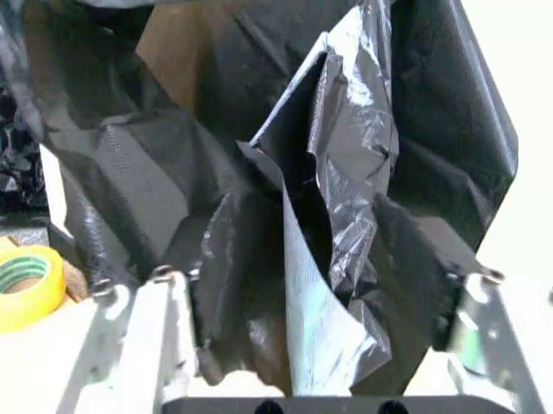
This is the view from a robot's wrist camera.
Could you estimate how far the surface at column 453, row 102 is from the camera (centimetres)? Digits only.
22

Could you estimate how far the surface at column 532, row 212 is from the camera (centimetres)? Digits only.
25

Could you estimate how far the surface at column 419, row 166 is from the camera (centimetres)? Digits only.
24

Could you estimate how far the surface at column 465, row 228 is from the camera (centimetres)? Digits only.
22

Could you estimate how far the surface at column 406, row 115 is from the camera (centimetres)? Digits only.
24

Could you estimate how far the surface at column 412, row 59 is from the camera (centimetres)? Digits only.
23

